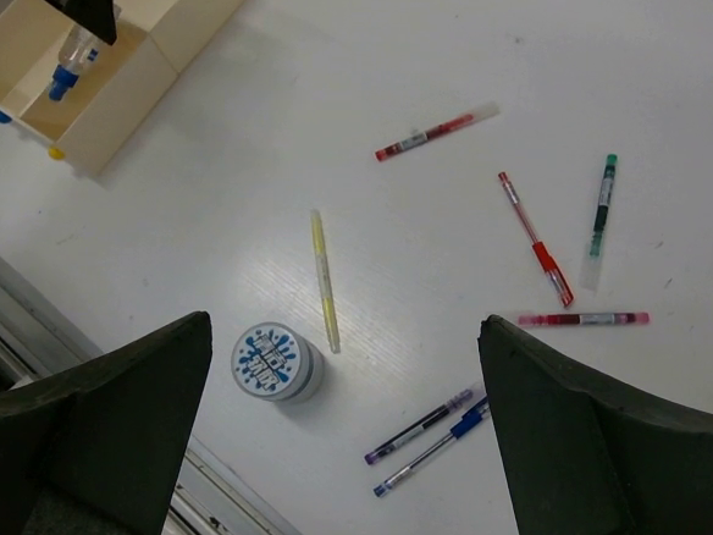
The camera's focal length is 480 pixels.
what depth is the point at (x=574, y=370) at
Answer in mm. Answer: It's roughly 97 mm from the lens.
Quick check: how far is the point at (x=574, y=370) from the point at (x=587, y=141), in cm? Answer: Roughly 46.0 cm.
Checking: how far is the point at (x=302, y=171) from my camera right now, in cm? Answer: That's 53.6 cm.
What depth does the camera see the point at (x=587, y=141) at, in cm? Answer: Around 48.6 cm.
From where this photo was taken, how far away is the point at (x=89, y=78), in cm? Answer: About 58.8 cm.
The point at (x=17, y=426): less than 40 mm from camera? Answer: no
